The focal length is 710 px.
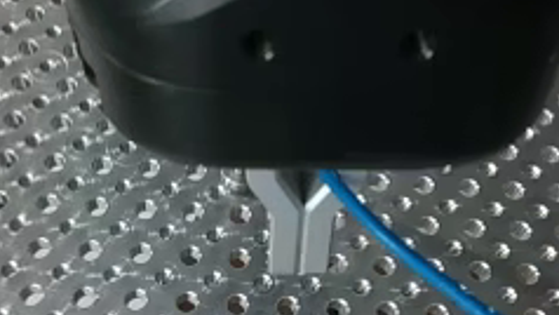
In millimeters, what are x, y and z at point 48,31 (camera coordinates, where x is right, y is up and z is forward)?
(-109, 59, 338)

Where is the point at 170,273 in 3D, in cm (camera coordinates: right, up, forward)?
(-4.4, -4.7, 28.4)

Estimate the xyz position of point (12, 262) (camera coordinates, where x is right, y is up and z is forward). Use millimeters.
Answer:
(-106, -41, 276)

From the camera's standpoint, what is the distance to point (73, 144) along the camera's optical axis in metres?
0.308

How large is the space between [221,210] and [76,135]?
0.238 ft

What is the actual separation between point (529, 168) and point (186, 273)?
0.533 feet

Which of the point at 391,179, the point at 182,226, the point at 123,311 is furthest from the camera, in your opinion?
the point at 391,179

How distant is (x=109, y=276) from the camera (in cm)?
28.1

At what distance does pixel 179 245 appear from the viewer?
0.289 m

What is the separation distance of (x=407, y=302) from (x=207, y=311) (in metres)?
0.081

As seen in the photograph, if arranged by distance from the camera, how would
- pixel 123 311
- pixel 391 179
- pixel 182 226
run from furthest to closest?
pixel 391 179 → pixel 182 226 → pixel 123 311

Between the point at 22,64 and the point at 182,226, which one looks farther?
the point at 22,64

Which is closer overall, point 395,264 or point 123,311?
point 123,311

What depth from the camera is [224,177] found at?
1.009 ft

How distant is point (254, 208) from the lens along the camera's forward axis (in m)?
0.302

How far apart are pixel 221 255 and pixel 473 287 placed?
0.104 meters

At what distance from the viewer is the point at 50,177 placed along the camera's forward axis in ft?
0.976

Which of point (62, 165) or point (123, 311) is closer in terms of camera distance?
point (123, 311)

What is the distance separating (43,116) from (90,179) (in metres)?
0.039

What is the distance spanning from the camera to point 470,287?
0.966 feet

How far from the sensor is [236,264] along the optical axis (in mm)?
293

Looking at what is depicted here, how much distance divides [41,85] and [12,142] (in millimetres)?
32

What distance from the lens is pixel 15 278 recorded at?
0.896 feet
